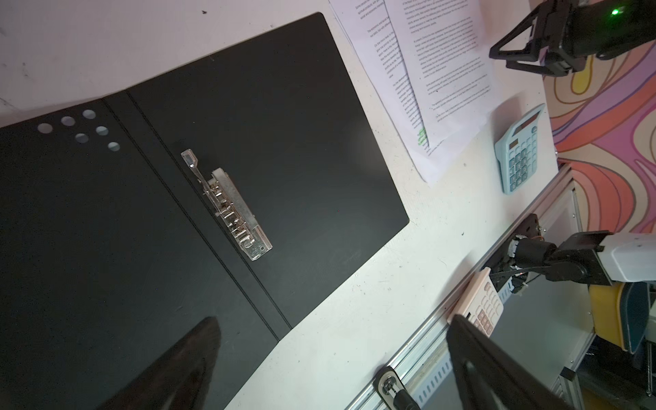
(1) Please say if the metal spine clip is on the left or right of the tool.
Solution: left
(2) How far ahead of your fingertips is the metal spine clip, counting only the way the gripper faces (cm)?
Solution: 17.0
